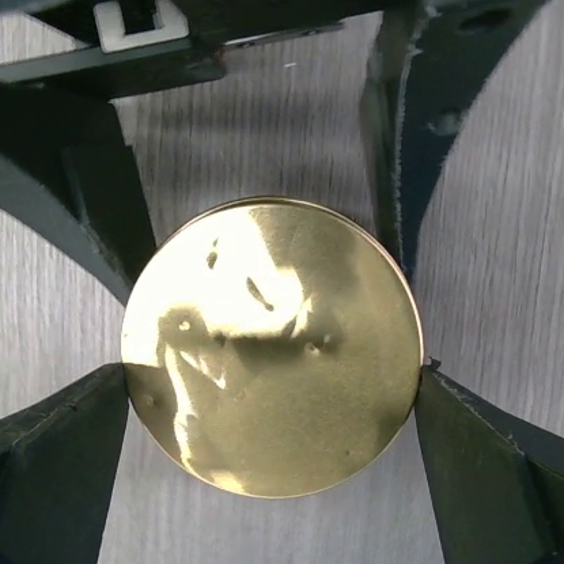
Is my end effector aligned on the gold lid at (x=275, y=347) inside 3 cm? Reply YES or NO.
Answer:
YES
